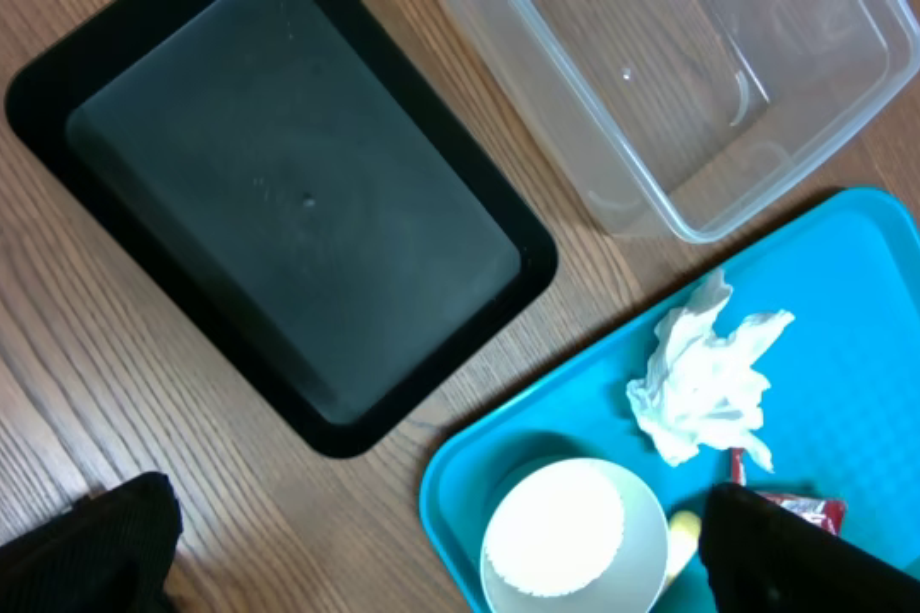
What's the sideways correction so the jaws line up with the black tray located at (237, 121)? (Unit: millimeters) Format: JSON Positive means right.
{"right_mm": -125}
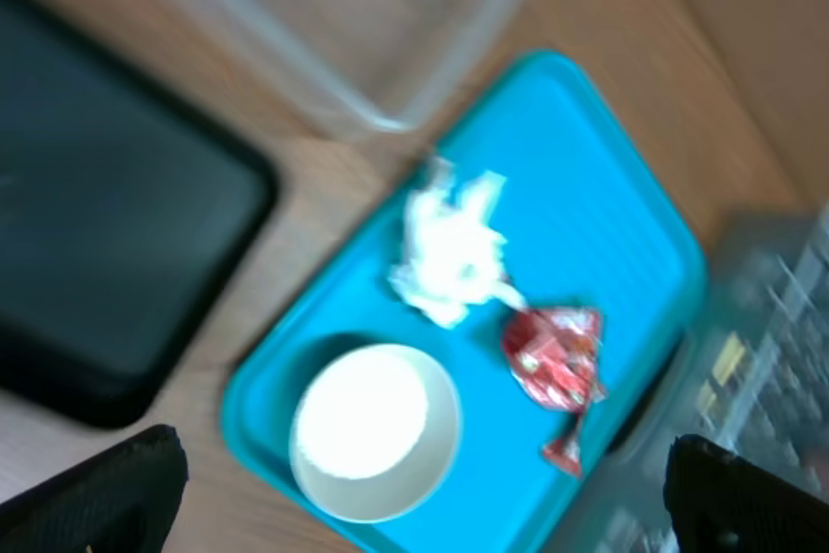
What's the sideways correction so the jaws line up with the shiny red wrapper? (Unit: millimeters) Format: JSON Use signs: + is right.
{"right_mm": 106}
